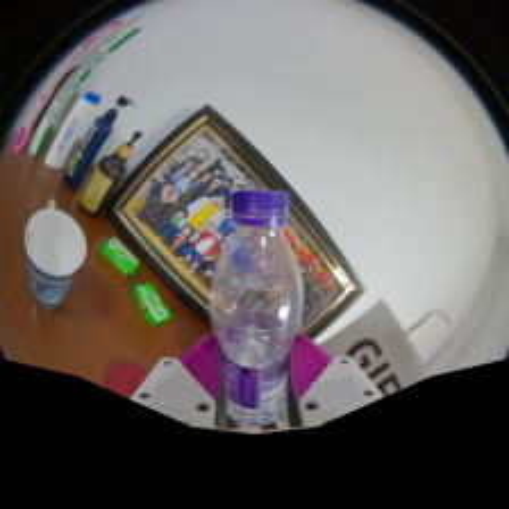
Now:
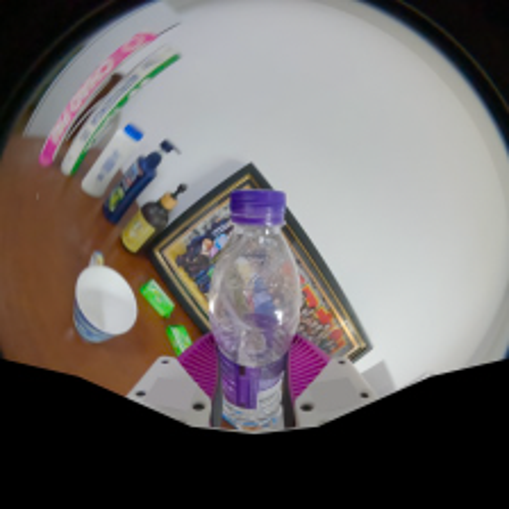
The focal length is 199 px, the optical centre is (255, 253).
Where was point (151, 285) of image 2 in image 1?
[111, 242]
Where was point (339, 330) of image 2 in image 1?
[326, 272]
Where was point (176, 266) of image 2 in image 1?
[137, 221]
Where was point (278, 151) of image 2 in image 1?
[236, 94]
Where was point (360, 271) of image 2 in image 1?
[337, 206]
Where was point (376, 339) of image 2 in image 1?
[367, 282]
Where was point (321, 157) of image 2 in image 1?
[282, 96]
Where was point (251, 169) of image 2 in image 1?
[207, 110]
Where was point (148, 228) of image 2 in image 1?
[106, 181]
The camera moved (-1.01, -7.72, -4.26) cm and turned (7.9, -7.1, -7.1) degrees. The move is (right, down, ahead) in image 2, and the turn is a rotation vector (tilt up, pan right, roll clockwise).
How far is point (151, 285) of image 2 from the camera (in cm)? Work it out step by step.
In image 1: (111, 242)
Lens distortion: too large to triangulate
Depth by eye ≈ 38.6 cm
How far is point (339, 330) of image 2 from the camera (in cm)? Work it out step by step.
In image 1: (326, 272)
Lens distortion: too large to triangulate
Depth by eye ≈ 48.2 cm
